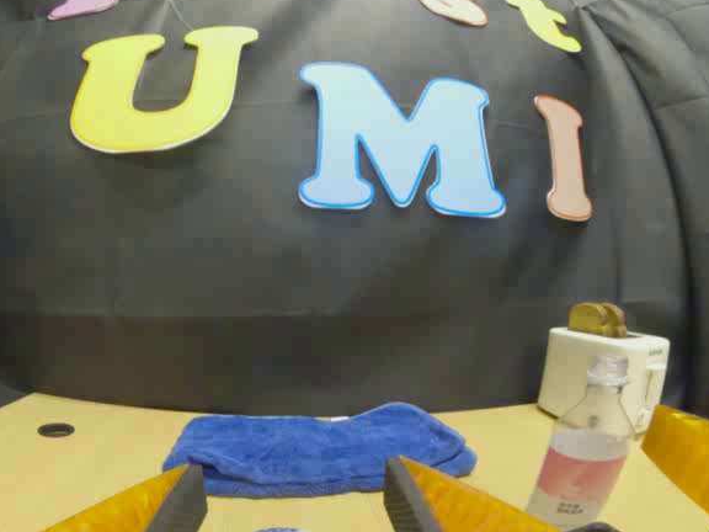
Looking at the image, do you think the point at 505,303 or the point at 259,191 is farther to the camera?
the point at 505,303

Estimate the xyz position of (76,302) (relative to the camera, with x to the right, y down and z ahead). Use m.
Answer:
(-0.456, 0.061, 0.531)

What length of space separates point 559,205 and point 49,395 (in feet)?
3.565

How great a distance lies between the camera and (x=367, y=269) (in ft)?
2.165

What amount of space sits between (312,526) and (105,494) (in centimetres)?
22.5

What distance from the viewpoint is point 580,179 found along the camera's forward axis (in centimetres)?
75.3

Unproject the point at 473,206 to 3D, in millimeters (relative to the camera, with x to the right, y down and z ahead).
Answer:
(224, -128, 706)

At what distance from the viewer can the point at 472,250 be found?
0.700 metres

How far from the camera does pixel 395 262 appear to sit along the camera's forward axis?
672 millimetres

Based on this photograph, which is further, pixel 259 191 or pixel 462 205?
pixel 462 205

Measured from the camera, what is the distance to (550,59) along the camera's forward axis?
80.6 cm

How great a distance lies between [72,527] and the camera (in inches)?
2.56

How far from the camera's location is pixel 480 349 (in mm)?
688

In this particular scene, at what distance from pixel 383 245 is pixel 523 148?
40.1 centimetres

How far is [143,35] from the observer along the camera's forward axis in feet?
1.943

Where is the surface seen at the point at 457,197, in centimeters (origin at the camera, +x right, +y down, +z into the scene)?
(19.2, -14.4, 70.2)

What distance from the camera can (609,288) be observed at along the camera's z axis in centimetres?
76.2

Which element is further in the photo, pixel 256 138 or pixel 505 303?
pixel 505 303

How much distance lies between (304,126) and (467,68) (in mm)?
416

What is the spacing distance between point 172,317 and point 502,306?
0.583 m

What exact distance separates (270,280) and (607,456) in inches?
21.25
